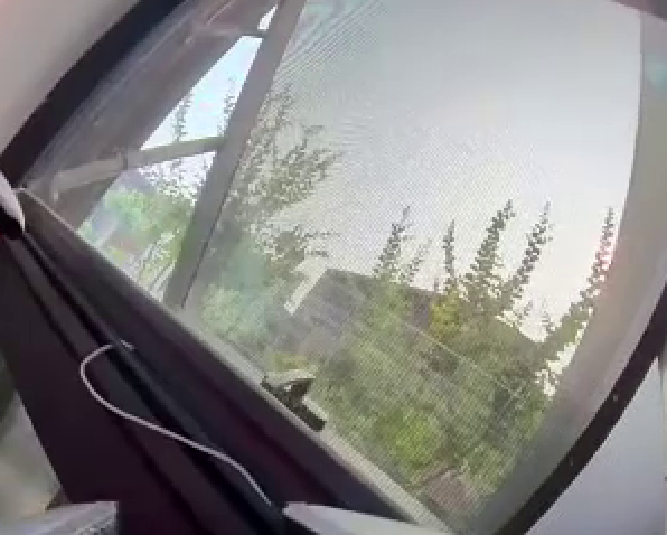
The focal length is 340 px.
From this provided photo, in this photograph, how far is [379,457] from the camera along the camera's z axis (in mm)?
433

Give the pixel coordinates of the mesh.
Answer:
[491, 218]

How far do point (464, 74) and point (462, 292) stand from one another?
30.0 centimetres

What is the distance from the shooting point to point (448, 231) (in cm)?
47.3

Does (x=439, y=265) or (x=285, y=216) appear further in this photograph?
(x=285, y=216)

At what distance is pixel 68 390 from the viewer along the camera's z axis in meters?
0.155

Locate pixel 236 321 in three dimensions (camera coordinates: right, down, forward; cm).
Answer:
(-16.5, 9.2, 57.4)

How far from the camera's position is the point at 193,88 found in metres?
0.535

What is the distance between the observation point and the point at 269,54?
60.8 cm

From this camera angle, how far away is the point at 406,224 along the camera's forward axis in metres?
0.494

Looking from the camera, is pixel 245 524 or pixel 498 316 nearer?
pixel 245 524

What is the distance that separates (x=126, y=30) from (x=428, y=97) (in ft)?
1.404

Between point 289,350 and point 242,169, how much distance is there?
0.339 m

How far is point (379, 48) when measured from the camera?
1.796 ft

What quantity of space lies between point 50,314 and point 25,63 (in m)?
0.367

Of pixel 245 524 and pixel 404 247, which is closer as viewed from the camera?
pixel 245 524

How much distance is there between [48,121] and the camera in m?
0.334

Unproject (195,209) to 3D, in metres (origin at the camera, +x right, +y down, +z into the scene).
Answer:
(-0.251, -0.118, 0.615)
